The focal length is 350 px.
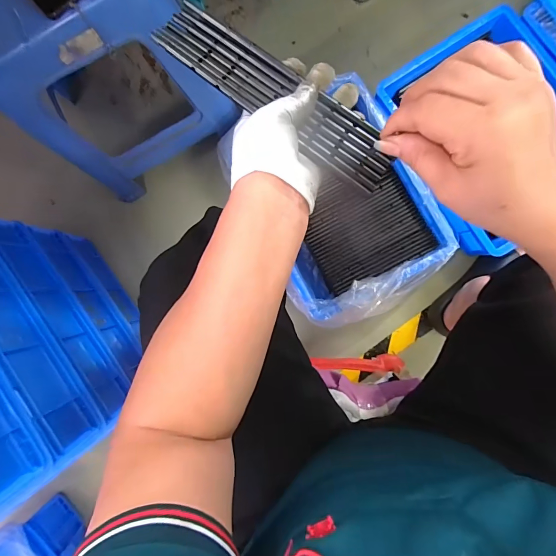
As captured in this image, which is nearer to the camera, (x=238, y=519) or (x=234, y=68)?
(x=234, y=68)

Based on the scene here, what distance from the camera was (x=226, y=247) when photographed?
24.7cm

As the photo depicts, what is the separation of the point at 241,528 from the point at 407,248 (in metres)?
0.528

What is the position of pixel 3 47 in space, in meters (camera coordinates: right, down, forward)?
(-0.321, -0.270, 0.376)

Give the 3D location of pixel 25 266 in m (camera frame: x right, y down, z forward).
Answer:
(-0.405, -0.021, 0.546)

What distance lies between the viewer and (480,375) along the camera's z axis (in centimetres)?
40.4

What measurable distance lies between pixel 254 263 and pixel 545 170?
0.187m

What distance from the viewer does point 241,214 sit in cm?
23.9

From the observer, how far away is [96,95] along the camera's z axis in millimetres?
805

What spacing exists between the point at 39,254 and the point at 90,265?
0.125m

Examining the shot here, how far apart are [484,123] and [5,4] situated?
533 mm

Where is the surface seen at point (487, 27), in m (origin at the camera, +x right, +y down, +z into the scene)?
(0.427, -0.515, 0.678)

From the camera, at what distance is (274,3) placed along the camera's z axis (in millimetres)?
758

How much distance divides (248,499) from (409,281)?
1.548 ft

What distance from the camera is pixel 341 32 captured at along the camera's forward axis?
2.524 ft

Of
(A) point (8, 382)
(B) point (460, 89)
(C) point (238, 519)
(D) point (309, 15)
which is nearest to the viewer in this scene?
(B) point (460, 89)

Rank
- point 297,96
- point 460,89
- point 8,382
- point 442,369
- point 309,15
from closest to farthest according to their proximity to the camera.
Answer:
point 460,89 → point 297,96 → point 8,382 → point 442,369 → point 309,15

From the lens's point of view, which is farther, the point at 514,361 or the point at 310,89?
the point at 514,361

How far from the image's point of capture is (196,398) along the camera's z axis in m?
0.258

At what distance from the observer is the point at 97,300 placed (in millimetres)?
676

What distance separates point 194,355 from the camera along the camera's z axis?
25.1 centimetres

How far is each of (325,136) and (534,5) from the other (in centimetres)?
74.2
